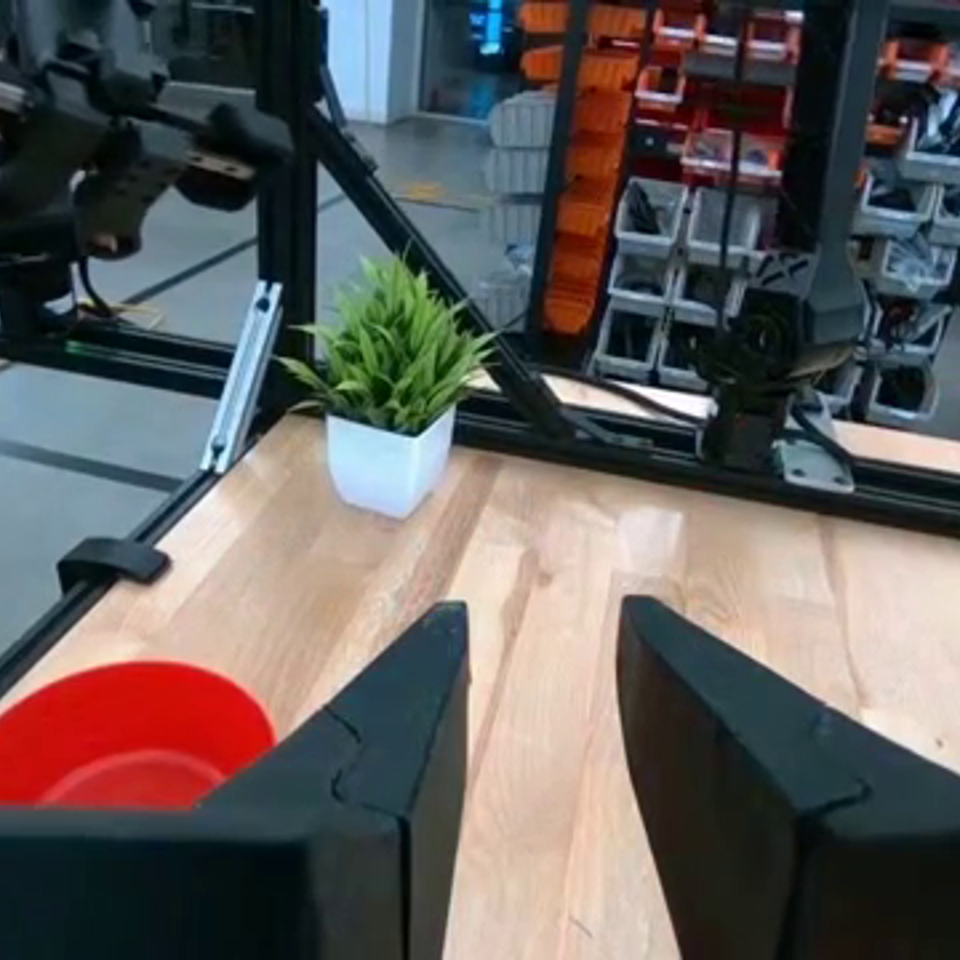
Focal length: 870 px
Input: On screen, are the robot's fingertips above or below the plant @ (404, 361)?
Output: The robot's fingertips appear below the plant @ (404, 361) in the image.
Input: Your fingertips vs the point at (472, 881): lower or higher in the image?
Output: In the image, the fingertips appear higher than the point at (472, 881).
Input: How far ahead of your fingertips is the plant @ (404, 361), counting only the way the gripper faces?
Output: Still 16.3 inches.
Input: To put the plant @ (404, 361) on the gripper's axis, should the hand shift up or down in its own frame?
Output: Go down.
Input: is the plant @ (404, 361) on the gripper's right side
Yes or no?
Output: No
